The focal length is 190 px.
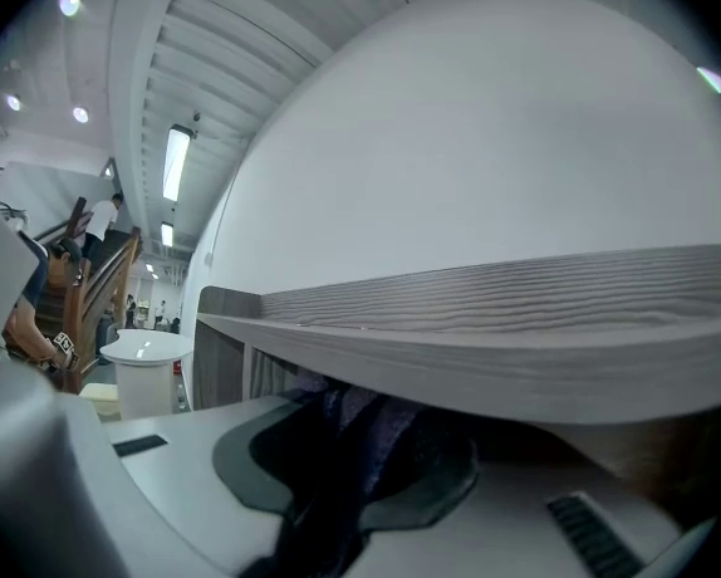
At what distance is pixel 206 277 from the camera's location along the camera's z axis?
1.114 m

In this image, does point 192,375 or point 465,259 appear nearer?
point 465,259

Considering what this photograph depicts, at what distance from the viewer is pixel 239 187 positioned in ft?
3.282

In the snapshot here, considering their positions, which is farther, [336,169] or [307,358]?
[336,169]

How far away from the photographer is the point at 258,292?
16.73 inches

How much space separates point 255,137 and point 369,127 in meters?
1.809

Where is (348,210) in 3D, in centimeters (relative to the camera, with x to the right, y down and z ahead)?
(-1.7, -11.7, 27.2)

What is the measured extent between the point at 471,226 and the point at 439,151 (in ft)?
0.371

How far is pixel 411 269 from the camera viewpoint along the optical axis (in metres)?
0.190

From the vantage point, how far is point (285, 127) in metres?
0.692

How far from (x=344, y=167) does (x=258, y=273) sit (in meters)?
0.327

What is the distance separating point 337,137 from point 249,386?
1.528ft

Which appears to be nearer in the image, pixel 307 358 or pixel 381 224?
pixel 307 358

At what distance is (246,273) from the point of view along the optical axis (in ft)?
1.679

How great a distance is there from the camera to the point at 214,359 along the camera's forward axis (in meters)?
0.287

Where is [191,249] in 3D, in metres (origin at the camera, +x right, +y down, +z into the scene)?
(-3.873, -0.947, 3.446)

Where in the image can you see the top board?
(519,331)

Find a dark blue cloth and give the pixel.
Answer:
[362, 450]

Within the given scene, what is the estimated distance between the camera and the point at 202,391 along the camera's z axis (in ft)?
0.855
